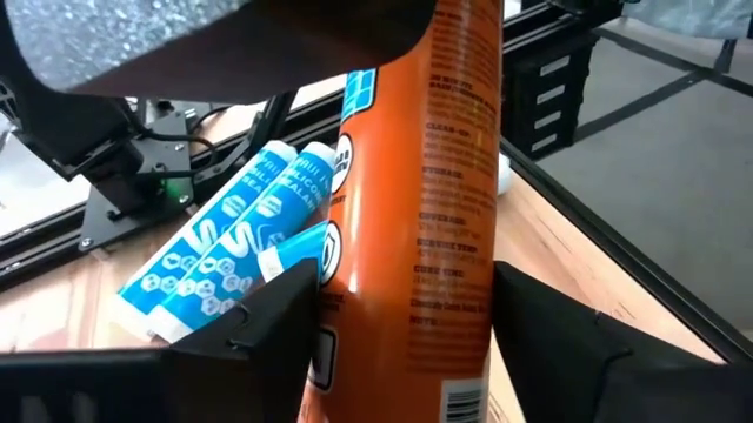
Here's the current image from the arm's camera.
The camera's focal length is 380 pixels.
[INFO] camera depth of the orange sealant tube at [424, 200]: 88 mm.
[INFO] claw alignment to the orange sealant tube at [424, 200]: 0 mm to the right; 29 mm up.
